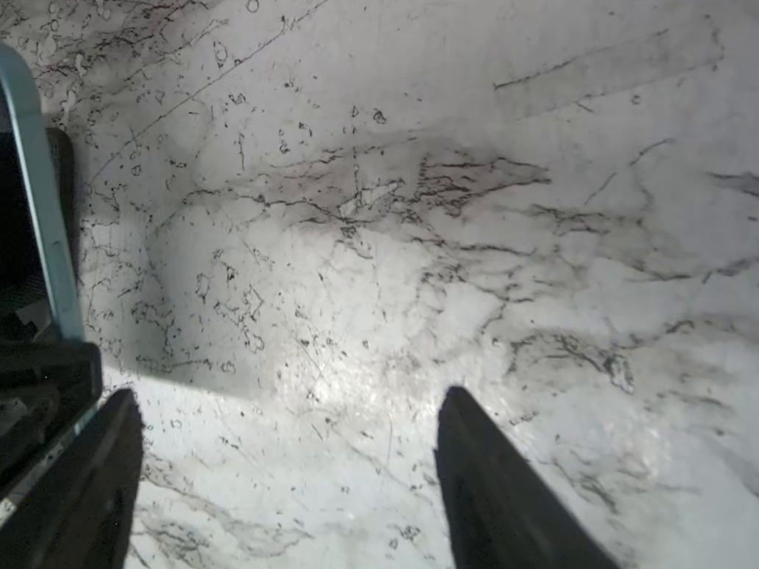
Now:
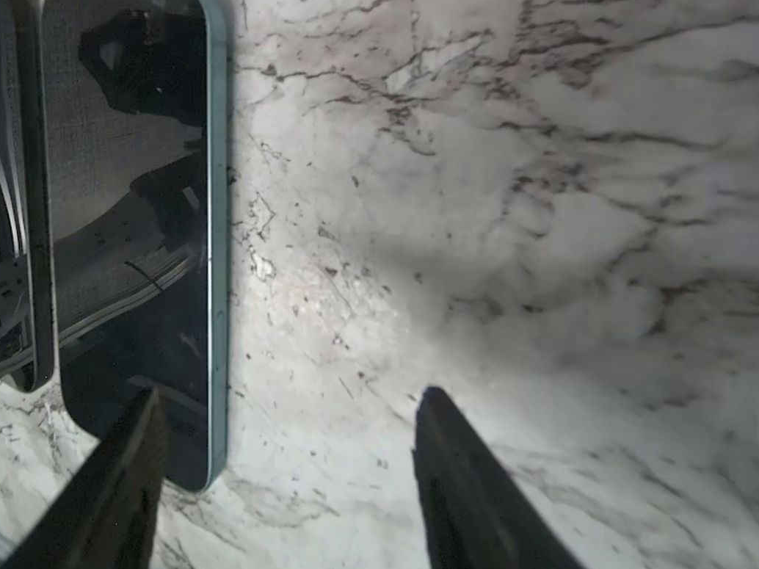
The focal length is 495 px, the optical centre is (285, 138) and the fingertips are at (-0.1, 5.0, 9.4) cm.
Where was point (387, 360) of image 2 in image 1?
[345, 407]
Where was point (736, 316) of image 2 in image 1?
[552, 358]
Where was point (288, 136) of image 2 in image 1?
[273, 245]
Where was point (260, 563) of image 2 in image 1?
out of view
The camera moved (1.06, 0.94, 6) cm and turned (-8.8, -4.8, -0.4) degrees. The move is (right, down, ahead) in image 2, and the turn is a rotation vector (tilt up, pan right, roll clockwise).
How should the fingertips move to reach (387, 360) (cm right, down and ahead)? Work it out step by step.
Match in image 1: (345, 407)
Lens distortion: small, but non-square pixels can throw off triangulation
Depth ≈ 12.6 cm
Right of the camera ≈ 2.6 cm
Down from the camera ≈ 5.3 cm
Offset = (right, down, depth) - fingertips = (2.6, 5.3, 12.6) - (-0.1, 5.0, 9.4) = (2.7, 0.3, 3.2) cm
Between the fingers? no
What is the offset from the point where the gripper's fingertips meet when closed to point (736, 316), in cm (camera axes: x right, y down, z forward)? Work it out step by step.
Match in image 1: (552, 358)
Lens distortion: small
Without the rotation = (552, 358) rotated by (8.8, 4.8, 0.4) degrees = (590, 282)
Shift in x = 590 - 736 = -146 px
Pixels from centre = 590 - 285 = 305 px
Depth = (focal length × move right - pixels from centre × move ahead) / shift = (495 × 1.06 - 305 × 6) / (-146) = (524.7 - 1830) / (-146) = -1305.3 / (-146) = 8.9 cm
Right of the camera ≈ 8.2 cm
Down from the camera ≈ 3.0 cm
Offset = (right, down, depth) - fingertips = (8.2, 3.0, 8.9) - (-0.1, 5.0, 9.4) = (8.3, -2.0, -0.5) cm
Between the fingers? no
